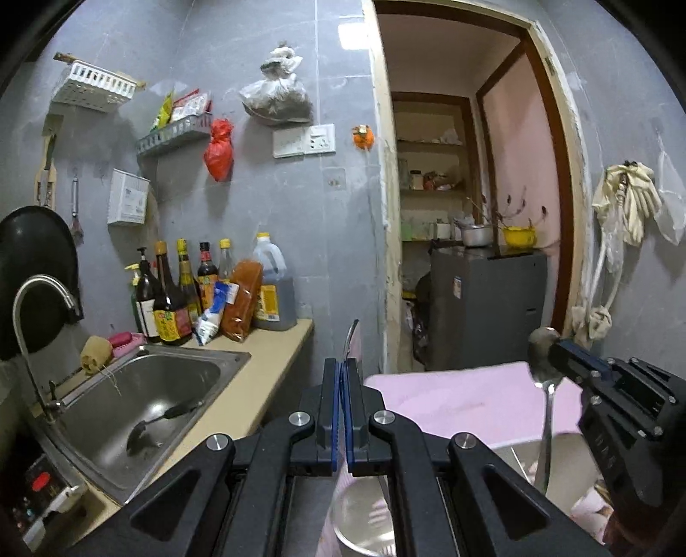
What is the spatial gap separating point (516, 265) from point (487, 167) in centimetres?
101.3

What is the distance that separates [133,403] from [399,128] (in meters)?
2.283

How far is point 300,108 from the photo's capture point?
55.4cm

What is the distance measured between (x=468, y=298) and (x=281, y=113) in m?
0.989

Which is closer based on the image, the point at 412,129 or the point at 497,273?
the point at 497,273

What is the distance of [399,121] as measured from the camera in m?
1.730

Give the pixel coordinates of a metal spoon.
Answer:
(350, 339)

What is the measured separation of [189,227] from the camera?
2.373 ft

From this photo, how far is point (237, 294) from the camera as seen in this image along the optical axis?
24.48 inches

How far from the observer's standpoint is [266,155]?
2.123 ft

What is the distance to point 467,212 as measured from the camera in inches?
71.38

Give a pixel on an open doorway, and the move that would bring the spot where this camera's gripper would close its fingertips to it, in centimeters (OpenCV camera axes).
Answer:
(471, 193), offset (102.5, -84.8, 160.6)

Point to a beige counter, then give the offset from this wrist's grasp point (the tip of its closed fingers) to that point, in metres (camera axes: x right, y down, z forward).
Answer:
[266, 364], offset (-0.146, 0.098, 0.374)

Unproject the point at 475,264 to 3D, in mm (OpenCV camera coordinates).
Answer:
(581, -146, 1012)

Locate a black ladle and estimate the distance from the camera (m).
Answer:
(179, 411), 0.354 m

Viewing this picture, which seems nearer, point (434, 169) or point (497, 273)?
point (497, 273)

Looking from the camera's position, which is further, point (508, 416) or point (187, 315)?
point (187, 315)

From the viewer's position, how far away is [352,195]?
2.173 ft

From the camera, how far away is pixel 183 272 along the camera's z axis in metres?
0.654

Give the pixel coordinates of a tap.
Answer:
[18, 316]

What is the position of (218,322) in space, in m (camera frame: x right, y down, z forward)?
(-0.307, 0.060, 0.622)

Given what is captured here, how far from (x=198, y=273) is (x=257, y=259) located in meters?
0.211

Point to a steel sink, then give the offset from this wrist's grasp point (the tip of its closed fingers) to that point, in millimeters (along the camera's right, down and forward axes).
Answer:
(128,386), offset (-518, 181, 340)
